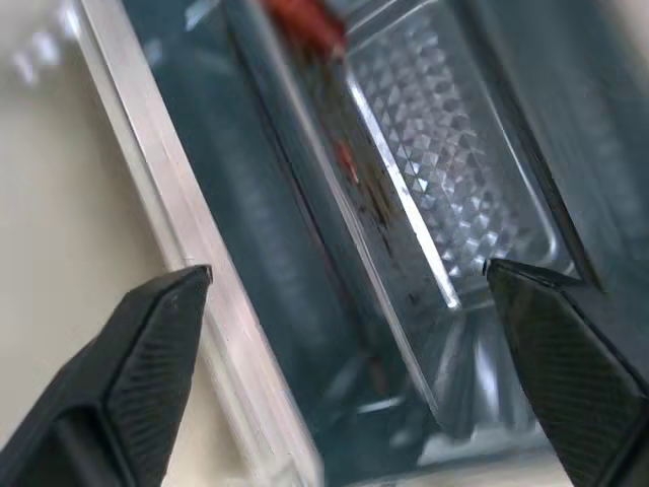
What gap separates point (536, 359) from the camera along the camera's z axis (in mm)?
78

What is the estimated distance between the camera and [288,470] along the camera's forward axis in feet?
0.49

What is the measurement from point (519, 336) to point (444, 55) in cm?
23.7

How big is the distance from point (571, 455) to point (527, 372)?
17 mm

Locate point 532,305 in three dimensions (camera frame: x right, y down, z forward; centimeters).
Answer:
(4.3, 1.3, 8.0)

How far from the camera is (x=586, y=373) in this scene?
6.4 cm

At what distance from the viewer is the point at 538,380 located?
0.08m

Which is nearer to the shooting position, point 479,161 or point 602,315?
point 602,315

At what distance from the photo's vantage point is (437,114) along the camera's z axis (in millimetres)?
275

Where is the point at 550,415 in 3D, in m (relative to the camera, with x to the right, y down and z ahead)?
(0.044, 0.033, 0.075)

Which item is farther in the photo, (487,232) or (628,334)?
(487,232)

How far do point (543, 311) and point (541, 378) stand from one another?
0.53 inches

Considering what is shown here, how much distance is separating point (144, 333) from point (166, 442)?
0.074 ft

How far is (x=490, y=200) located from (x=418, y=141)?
0.209 feet

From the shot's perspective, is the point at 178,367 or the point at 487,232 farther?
the point at 487,232

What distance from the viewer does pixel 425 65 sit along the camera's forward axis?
10.72 inches

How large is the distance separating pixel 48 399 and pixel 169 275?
1.39 inches

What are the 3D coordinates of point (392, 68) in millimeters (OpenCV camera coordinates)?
(51, -122, 277)

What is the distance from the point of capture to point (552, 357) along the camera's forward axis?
0.07 meters

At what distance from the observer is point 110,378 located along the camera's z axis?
59 millimetres

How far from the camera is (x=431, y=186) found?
0.28 metres
